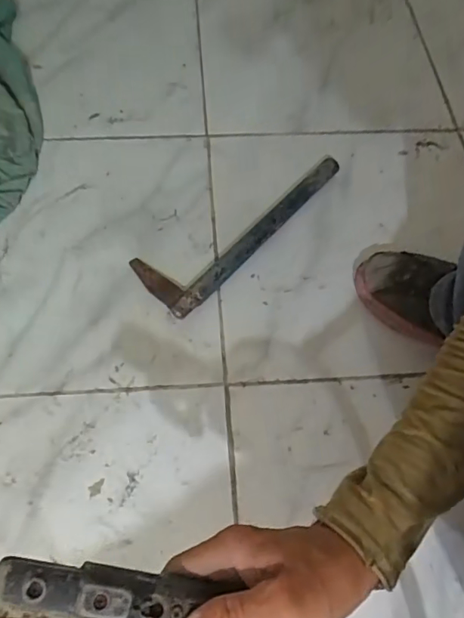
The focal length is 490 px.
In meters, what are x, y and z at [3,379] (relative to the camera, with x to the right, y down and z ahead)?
(-0.268, 0.083, 0.574)

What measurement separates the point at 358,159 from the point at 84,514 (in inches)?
25.53

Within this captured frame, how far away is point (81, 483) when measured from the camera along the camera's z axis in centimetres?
52.0

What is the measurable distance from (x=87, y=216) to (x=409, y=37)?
754 mm

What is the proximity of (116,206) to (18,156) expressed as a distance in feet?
0.574

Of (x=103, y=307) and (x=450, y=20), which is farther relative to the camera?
(x=450, y=20)

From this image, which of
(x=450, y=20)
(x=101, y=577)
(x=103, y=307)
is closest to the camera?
(x=101, y=577)

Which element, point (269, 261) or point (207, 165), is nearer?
point (269, 261)

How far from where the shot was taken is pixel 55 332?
0.602 metres

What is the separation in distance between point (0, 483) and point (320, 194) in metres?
0.560

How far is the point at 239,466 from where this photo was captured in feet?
1.754

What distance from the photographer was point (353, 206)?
0.736 m

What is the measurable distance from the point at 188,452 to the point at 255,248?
0.918 feet

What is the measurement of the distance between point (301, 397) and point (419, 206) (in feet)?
1.192

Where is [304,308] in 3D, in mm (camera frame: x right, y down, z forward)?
(94, 0, 634)

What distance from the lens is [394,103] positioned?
96.6 centimetres

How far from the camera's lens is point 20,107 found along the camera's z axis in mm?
760

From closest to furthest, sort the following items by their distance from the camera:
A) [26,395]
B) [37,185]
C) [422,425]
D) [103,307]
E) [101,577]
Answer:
[101,577] → [422,425] → [26,395] → [103,307] → [37,185]

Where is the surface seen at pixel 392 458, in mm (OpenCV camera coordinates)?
(112, 105, 343)

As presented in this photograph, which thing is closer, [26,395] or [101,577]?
[101,577]

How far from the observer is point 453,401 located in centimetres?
35.9

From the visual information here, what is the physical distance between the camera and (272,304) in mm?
636

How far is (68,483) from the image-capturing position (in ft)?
1.702
